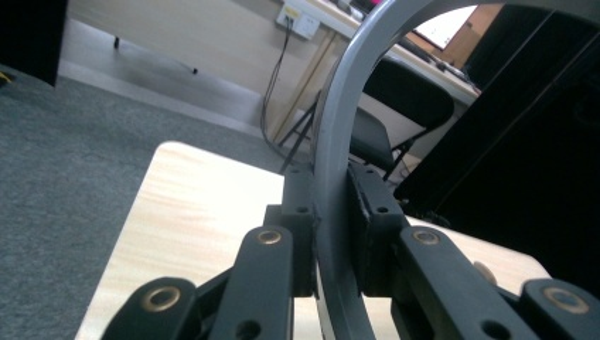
**Using depth, how far is point column 570, row 231 from point column 112, row 186?
1: 171.9 cm 2: 101.0 cm**
1

**Which one is more distant from the lens: point column 347, row 200 or point column 570, row 231?
1: point column 570, row 231 2: point column 347, row 200**
1

**Give me the range from the camera to point column 112, row 186.
1: 347.1 cm 2: 191.4 cm 3: 629.6 cm 4: 105.5 cm**
4

**what depth is point column 111, row 183 at
1: 54.4 cm 2: 106.2 cm 3: 27.9 cm 4: 14.3 cm**
2

